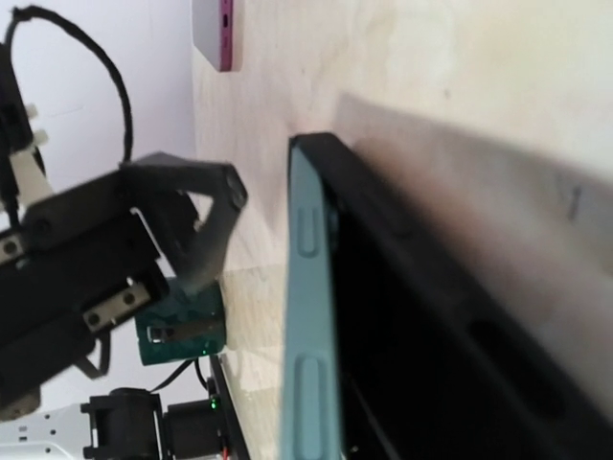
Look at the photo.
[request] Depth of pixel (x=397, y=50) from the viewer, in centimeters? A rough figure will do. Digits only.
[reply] 11
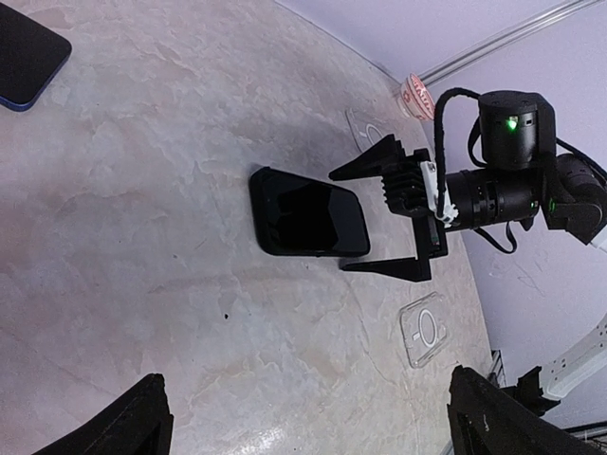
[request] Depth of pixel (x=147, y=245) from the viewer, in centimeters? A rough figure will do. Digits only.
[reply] 20
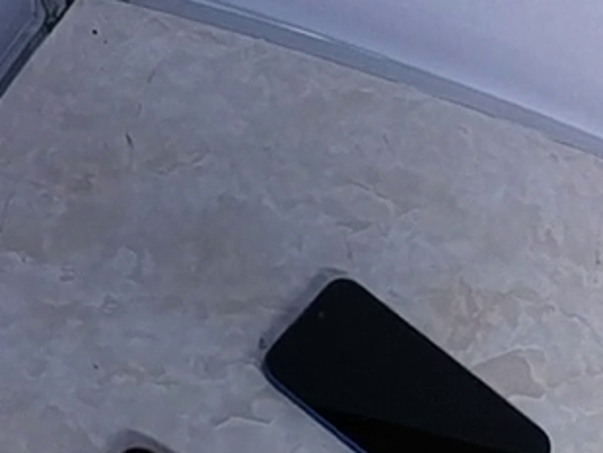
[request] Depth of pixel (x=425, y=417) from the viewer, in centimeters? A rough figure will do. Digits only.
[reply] 33
